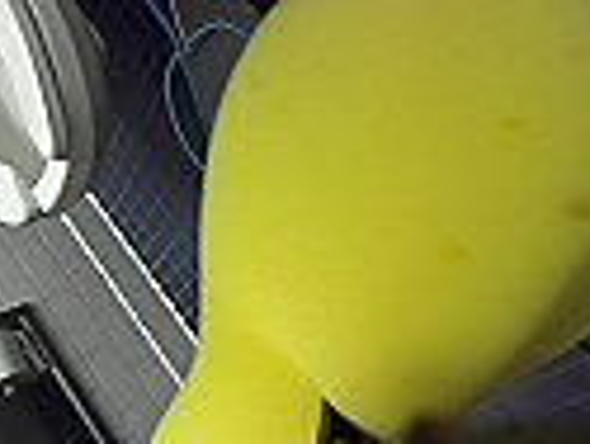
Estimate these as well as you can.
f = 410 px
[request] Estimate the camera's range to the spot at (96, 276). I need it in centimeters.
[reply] 107.1 cm
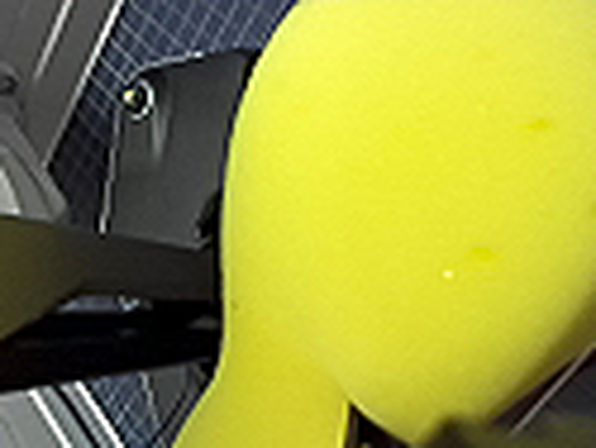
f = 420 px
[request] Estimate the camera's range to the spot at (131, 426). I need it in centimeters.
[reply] 103.6 cm
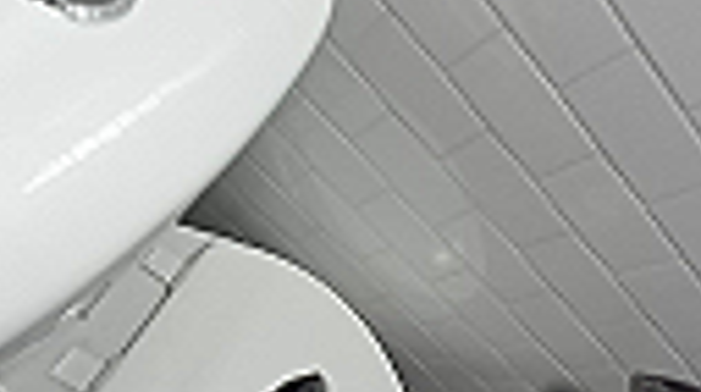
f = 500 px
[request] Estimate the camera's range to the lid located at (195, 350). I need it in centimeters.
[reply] 57.8 cm
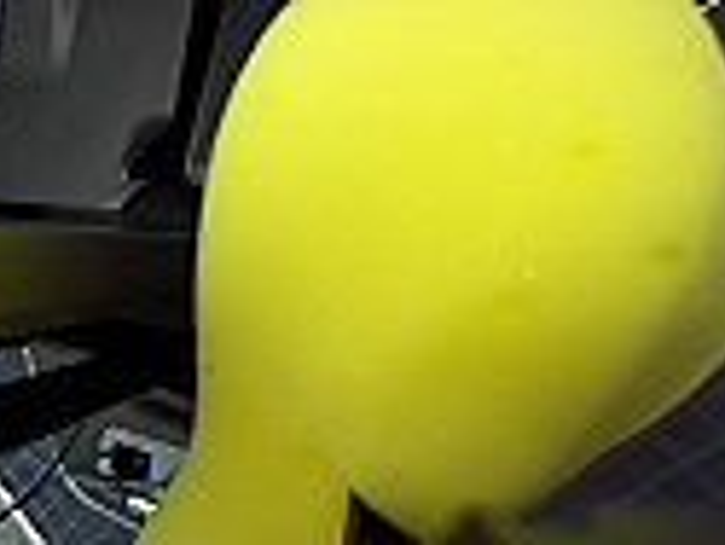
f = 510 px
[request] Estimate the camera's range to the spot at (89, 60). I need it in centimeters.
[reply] 45.2 cm
